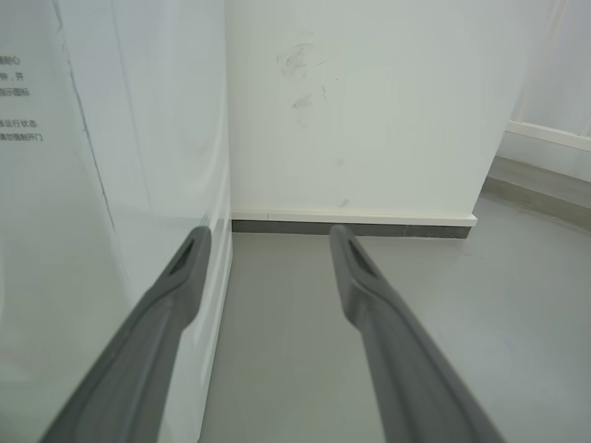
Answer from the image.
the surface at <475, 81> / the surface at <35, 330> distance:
35.2 inches
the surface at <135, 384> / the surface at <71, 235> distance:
5.6 inches
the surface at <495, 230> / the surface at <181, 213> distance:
41.0 inches
